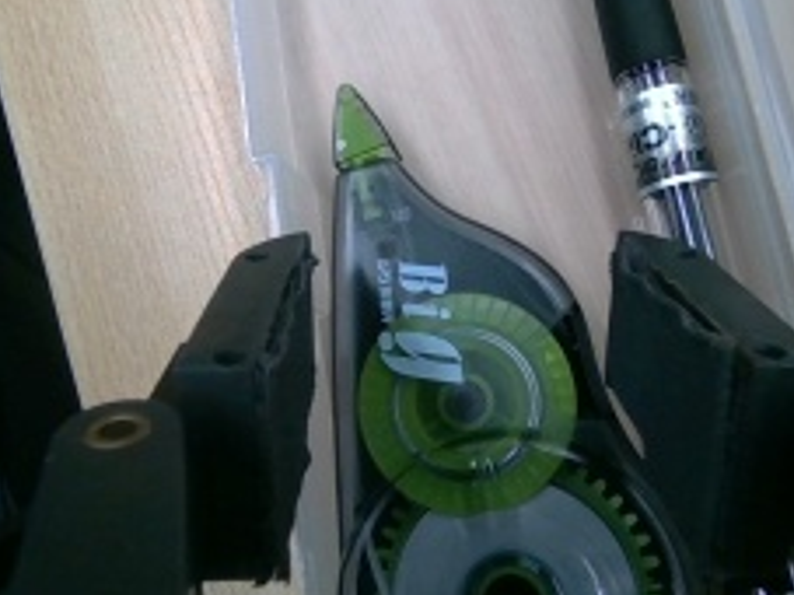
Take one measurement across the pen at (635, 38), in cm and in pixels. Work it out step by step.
Actual span ≈ 1.0 cm
Edge pixels: (607, 46), (675, 28)
Span in pixels = √((675 − 607)² + (46 − 28)²) = 70 px
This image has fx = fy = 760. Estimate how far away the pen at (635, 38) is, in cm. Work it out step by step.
Distance = focal length × actual span / span in pixels = 760 × 1.0 / 70 = 10.9 cm
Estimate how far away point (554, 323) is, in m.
0.090
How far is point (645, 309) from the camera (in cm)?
8.4
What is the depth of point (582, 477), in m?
0.084
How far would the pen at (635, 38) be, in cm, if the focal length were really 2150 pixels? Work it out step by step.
Distance = focal length × actual span / span in pixels = 2150 × 1.0 / 70 = 30.7 cm
